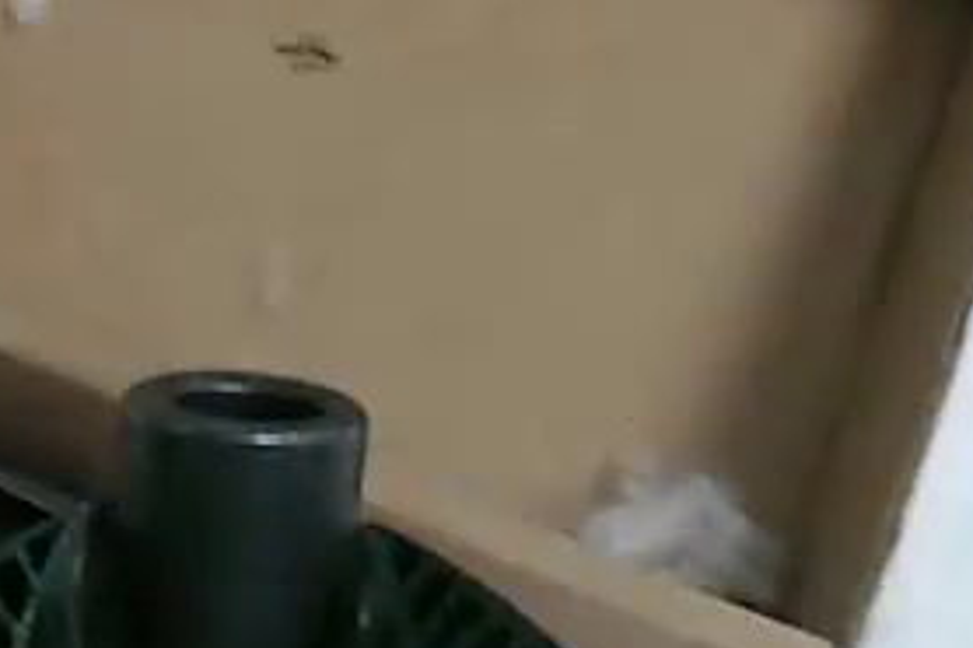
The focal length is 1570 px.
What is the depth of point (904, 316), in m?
0.216
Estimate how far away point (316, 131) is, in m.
0.250
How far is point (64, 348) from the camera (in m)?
0.181
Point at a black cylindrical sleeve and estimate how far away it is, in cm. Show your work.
Position in the image: (232, 481)
Edge pixels: (85, 608), (338, 644)
Size in the image = sqrt((338 - 85)^2 + (644 - 608)^2) = 256 px
True size: about 2.1 cm
Depth = focal length * true size / size in the image = 1570 * 2.1 / 256 = 12.9 cm
